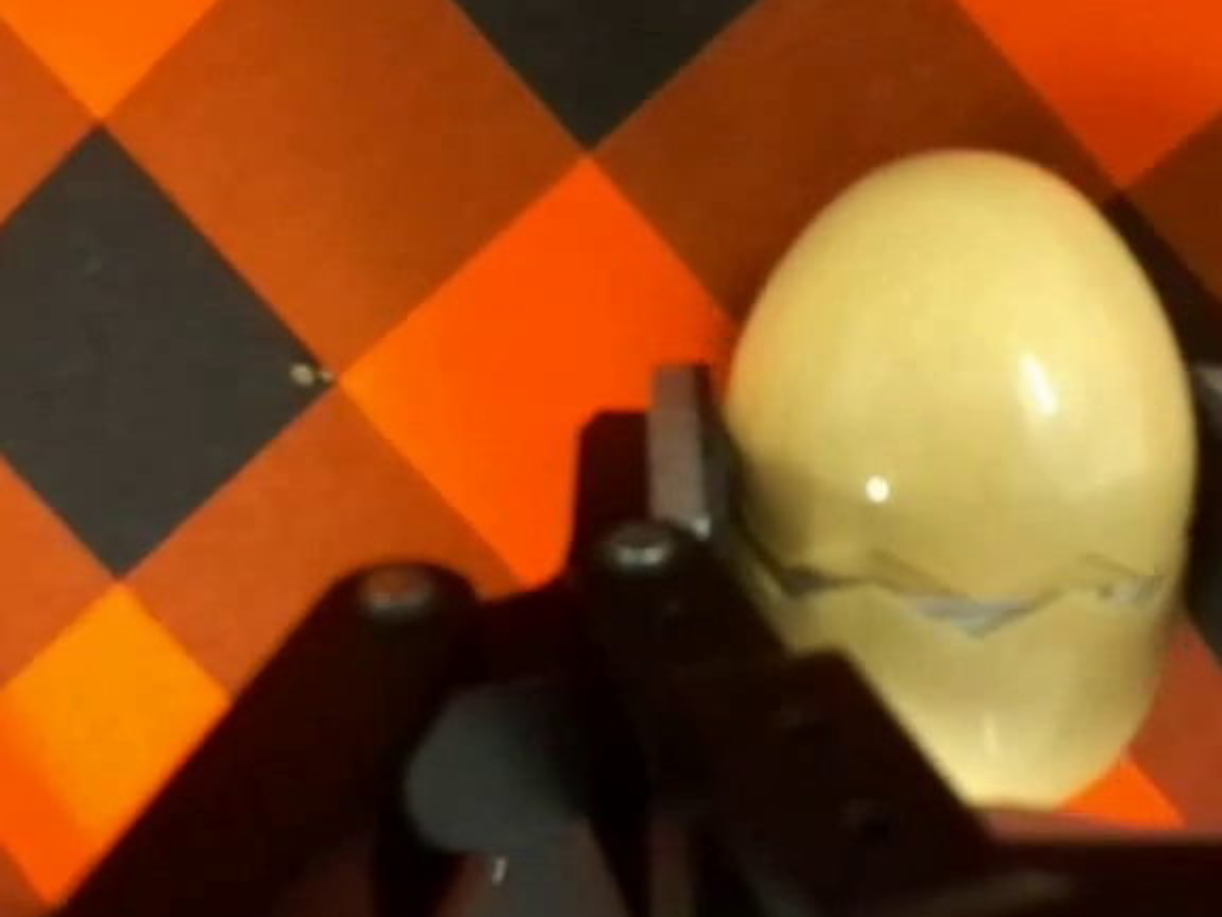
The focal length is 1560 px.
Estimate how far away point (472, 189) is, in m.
0.178
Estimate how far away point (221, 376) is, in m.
0.188
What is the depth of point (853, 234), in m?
0.147
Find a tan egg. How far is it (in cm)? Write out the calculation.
Pixel: (959, 395)
Opposite edges: (743, 478), (1193, 478)
Span in pixels = 1193 - 743 = 450 px
True span ~ 4.2 cm
Distance from the camera = focal length * true span / span in pixels = 1560 * 4.2 / 450 = 14.6 cm
